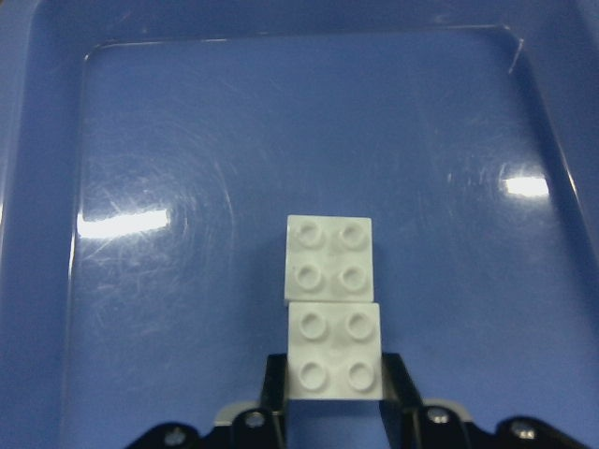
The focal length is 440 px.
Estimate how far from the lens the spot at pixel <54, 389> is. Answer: About 15.5 centimeters
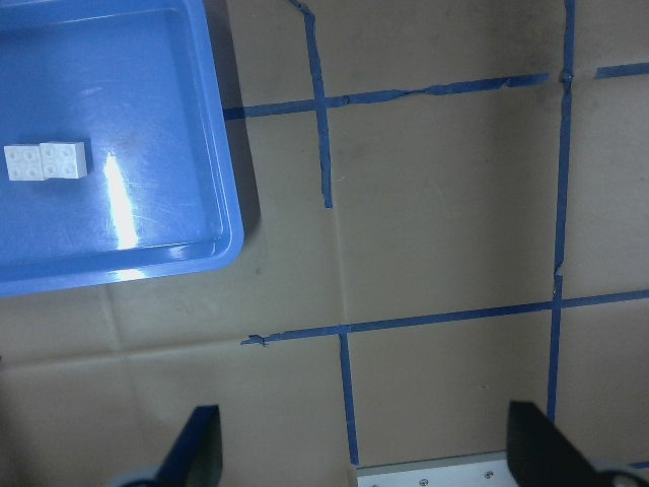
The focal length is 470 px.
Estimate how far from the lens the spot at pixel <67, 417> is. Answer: About 54.0 centimeters
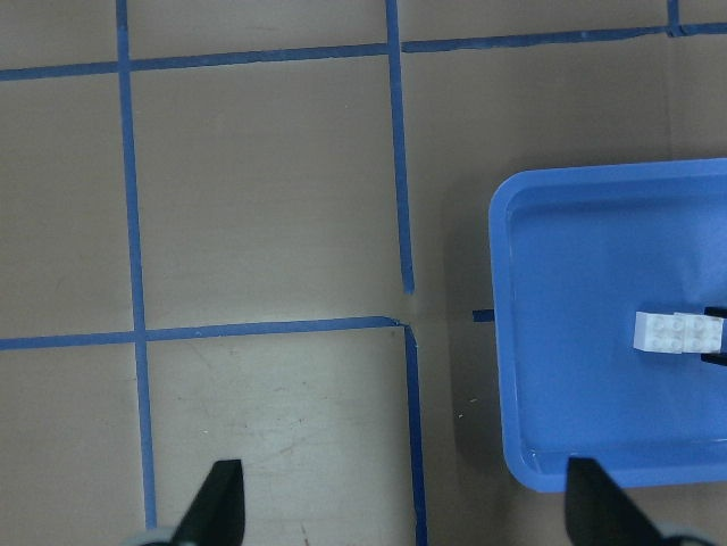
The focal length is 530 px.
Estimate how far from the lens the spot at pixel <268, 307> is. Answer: About 47.0 centimeters
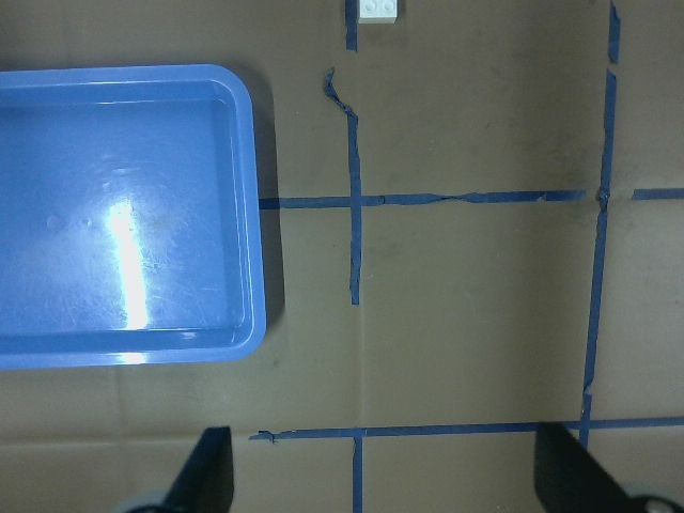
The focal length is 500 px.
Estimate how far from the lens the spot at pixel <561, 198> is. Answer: About 47.2 centimeters
